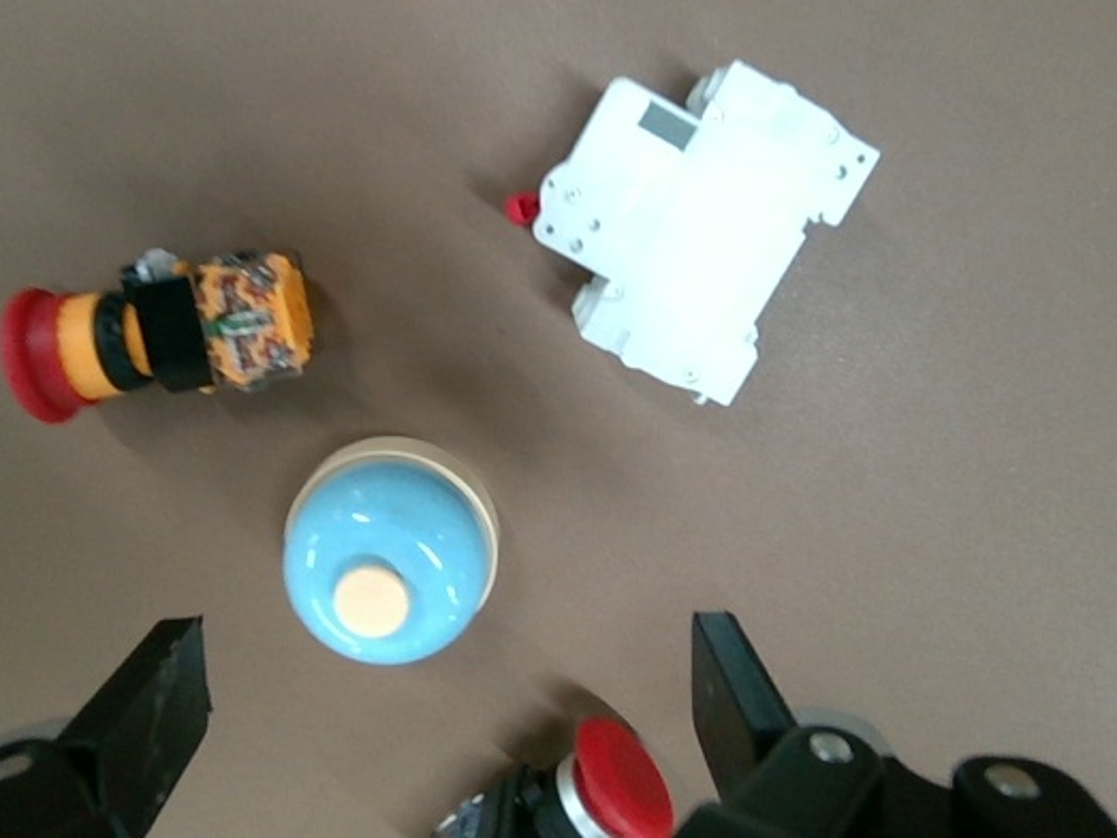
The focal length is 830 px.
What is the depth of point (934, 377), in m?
0.24
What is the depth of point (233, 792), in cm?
27.4
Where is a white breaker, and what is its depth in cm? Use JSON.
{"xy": [684, 208], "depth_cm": 20.2}
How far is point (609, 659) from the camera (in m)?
0.26
